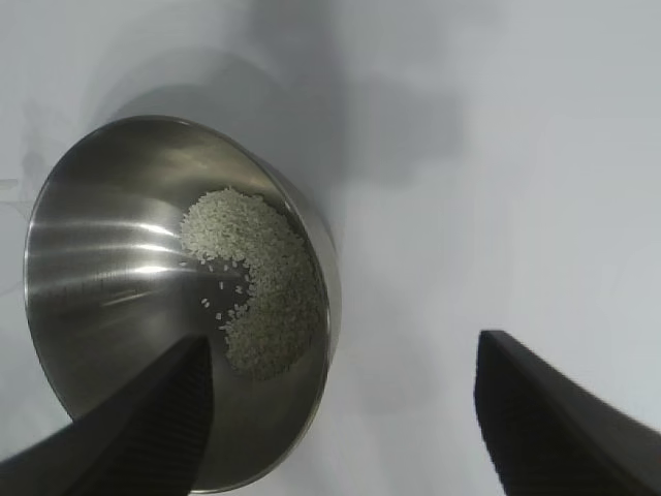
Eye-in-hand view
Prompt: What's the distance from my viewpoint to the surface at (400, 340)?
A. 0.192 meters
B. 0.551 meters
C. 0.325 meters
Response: C. 0.325 meters

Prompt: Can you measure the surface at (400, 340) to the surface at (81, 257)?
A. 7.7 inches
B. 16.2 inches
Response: A. 7.7 inches

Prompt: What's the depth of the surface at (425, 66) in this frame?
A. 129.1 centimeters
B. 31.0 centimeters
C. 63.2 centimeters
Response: B. 31.0 centimeters

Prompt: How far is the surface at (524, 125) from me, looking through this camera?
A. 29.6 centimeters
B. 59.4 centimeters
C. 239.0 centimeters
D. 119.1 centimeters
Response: A. 29.6 centimeters

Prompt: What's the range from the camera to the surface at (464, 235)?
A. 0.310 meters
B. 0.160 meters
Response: A. 0.310 meters

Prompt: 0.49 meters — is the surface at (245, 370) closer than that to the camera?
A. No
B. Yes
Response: B. Yes

